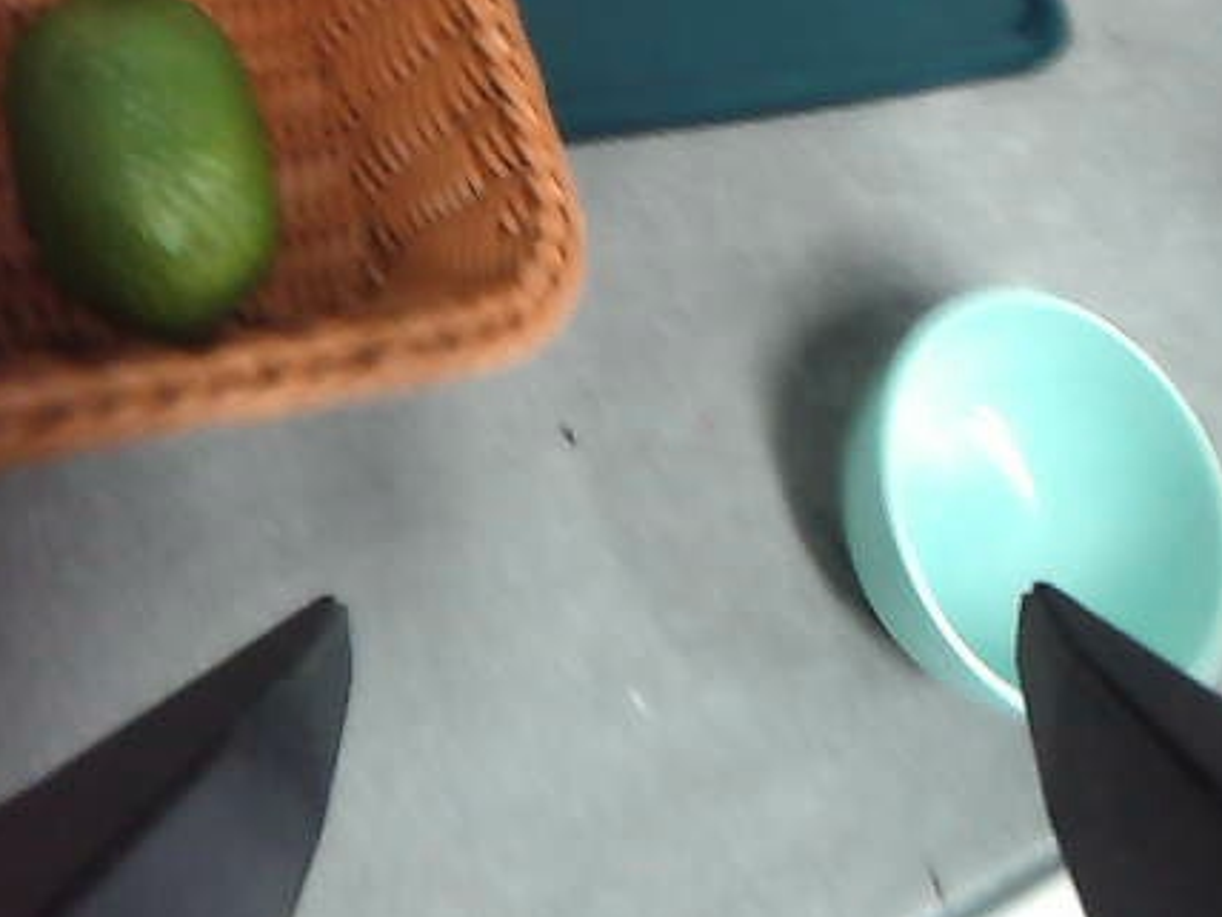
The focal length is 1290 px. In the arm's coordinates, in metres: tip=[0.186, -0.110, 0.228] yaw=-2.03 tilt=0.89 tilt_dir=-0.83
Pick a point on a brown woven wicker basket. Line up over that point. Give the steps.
Brown woven wicker basket: pixel (423, 55)
Going straight down, the gripper lands at: (321, 822)
Error right in the image ≈ -0.005 m (as if seen from straight overhead; perspective puts the point's pixel right of the landing spot)
Error up in the image ≈ 0.178 m
Image right, in the arm's axes = (cos(yaw), sin(yaw)) = (cos(-2.03), sin(-2.03)) = (-0.443, -0.896)
Image up, in the arm's axes = (-sin(yaw), cos(yaw)) = (0.896, -0.443)
Move = error right · image right + error up · image up = -0.005 · (-0.443, -0.896) + 0.178 · (0.896, -0.443) = (0.162, -0.074) m
Goal = tip + move = (0.186, -0.110) + (0.162, -0.074) = (0.348, -0.184) m
Length of the move = √(0.162² + (-0.074)²) = 0.178 m
Lined up before moving (within 0.02 m)? 0.178 ≥ 0.02, so no
